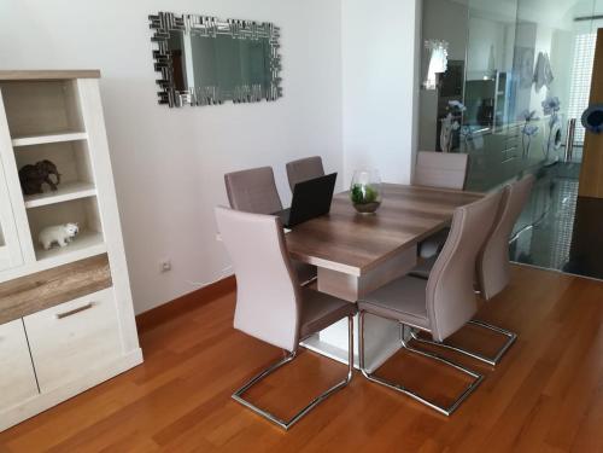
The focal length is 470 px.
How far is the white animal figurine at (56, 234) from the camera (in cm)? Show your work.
Edge pixels: (38, 239), (78, 232)
Physical span ≈ 21.9 cm
Span in the image = sqrt((78 - 38)^2 + (239 - 232)^2) = 41 px
Depth = focal length * physical span / span in the image = 470 * 21.9 / 41 = 251.0 cm
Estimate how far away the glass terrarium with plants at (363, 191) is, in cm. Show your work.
Edge pixels: (365, 169), (365, 213)
Physical span ≈ 25.5 cm
Span in the image = 213 - 169 = 44 px
Depth = focal length * physical span / span in the image = 470 * 25.5 / 44 = 272.4 cm
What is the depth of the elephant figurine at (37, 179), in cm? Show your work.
Edge pixels: (20, 182), (60, 173)
Physical span ≈ 20.8 cm
Span in the image = sqrt((60 - 20)^2 + (182 - 173)^2) = 41 px
Depth = focal length * physical span / span in the image = 470 * 20.8 / 41 = 238.4 cm
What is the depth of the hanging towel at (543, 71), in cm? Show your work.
Edge pixels: (539, 51), (547, 87)
Physical span ≈ 30.9 cm
Span in the image = sqrt((547 - 539)^2 + (87 - 51)^2) = 37 px
Depth = focal length * physical span / span in the image = 470 * 30.9 / 37 = 392.5 cm
